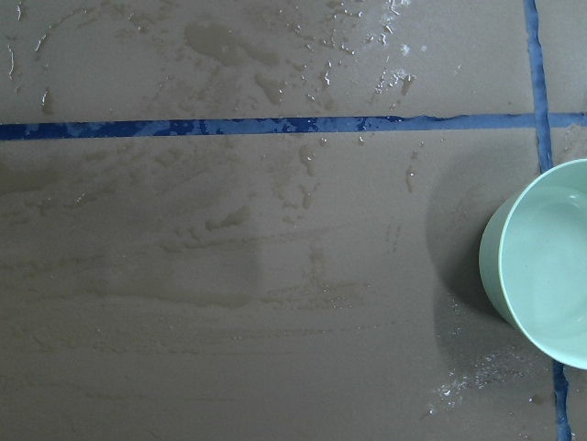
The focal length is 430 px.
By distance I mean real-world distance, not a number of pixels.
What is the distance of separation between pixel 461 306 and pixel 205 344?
0.167 metres

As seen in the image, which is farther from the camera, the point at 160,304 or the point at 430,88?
the point at 430,88

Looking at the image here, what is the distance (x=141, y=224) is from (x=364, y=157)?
0.149 meters

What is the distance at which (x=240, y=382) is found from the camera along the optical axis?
0.267 m

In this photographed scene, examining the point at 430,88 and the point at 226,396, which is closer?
the point at 226,396

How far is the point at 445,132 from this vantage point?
28.6 centimetres

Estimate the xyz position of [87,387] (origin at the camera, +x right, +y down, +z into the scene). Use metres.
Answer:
(-0.126, 0.100, 0.259)

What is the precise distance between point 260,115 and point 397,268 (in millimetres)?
134

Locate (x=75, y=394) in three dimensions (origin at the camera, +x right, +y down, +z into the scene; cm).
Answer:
(-13.3, 10.4, 25.8)

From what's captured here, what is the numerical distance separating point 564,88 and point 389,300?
192mm

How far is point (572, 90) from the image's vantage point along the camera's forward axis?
0.295 metres

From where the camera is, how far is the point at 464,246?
0.928 feet

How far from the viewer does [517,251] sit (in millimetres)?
281

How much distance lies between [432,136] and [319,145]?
0.076 m

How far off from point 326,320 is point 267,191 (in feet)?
0.297

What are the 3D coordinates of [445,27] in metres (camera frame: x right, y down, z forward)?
(0.103, -0.134, 0.291)

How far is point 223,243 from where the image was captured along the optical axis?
0.889ft

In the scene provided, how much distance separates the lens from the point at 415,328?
0.277 metres

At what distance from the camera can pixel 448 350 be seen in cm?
27.8

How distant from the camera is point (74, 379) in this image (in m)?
0.259
